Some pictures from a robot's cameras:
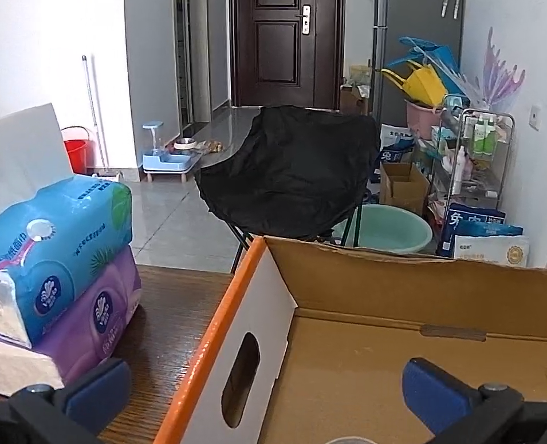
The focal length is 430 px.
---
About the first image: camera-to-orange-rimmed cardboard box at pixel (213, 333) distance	0.7 feet.
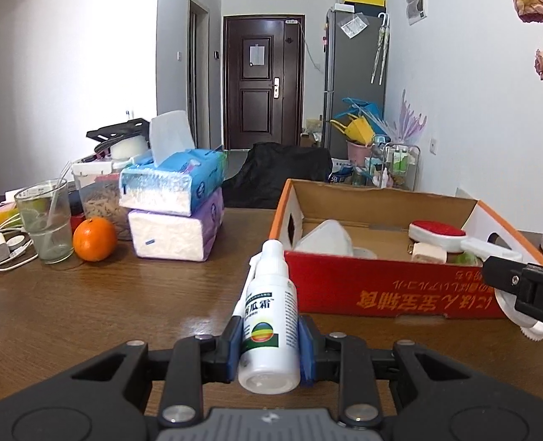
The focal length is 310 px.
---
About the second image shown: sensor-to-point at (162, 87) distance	8.2 feet.
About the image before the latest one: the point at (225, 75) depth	14.2 feet.
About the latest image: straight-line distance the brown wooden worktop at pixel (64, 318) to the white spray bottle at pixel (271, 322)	0.9 feet.
